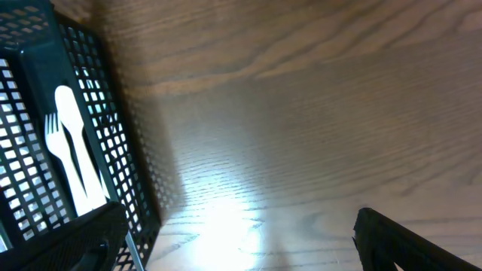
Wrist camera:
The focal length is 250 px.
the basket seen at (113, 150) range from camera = 25.0 centimetres
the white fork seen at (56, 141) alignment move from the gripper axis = left: 22.2 centimetres; down: 5.9 centimetres
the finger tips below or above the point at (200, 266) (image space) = above
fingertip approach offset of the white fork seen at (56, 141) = 19.0 centimetres
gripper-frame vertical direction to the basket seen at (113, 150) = down
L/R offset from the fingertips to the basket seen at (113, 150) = left: 13.0 centimetres
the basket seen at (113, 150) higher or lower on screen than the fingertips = higher
